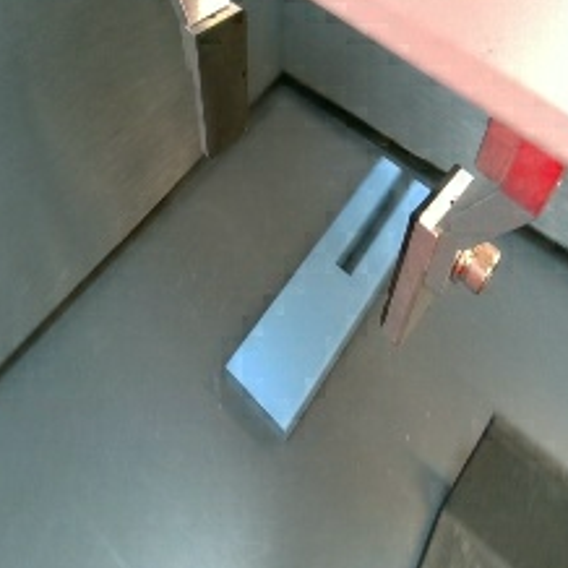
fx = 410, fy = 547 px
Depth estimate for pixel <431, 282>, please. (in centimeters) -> 11.7 centimeters from the camera.
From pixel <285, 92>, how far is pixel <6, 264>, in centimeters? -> 21.0 centimeters or so.
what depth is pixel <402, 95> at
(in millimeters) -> Looks like 281 millimeters.
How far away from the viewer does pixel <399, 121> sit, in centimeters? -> Depth: 28.2 centimeters.
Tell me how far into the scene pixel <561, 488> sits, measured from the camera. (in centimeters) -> Close to 16.4 centimeters.
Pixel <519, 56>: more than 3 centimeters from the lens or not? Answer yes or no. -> Yes.
